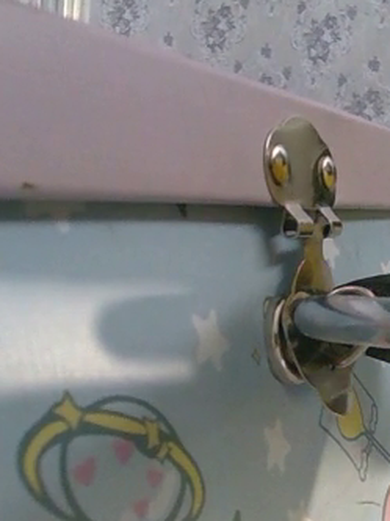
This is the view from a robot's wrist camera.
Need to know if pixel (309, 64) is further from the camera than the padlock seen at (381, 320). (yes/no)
yes

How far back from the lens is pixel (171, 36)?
Roughly 72.6 cm.

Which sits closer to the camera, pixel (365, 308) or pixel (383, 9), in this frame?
pixel (365, 308)

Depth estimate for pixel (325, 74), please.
It's roughly 66.5 cm from the lens.

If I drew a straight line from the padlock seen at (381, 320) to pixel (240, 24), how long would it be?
Straight line: 67.9 cm.

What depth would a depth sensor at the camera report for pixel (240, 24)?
Roughly 69.5 cm from the viewpoint.

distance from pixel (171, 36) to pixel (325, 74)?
18.1 cm

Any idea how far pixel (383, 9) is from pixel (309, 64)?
It comes to 8.7 cm.

